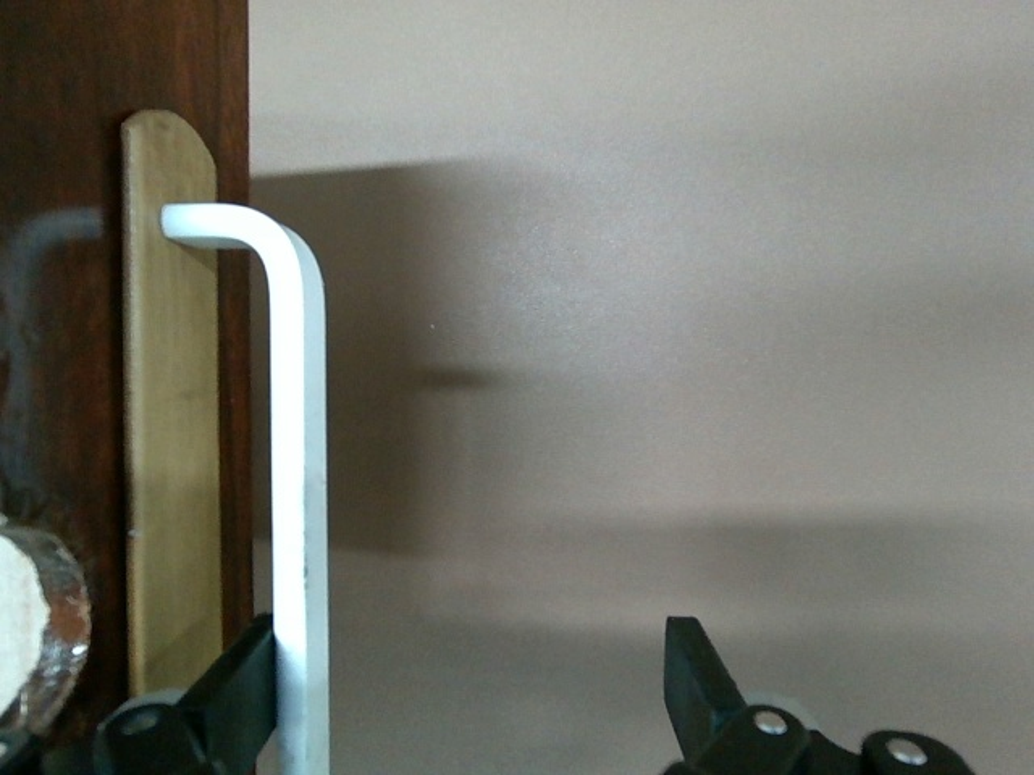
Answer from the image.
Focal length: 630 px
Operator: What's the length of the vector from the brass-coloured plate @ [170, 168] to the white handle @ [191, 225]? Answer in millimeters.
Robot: 18
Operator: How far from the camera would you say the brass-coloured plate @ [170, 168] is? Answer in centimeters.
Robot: 14.5
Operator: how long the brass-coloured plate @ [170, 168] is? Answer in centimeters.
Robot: 13.3
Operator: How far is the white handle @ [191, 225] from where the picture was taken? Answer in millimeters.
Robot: 140
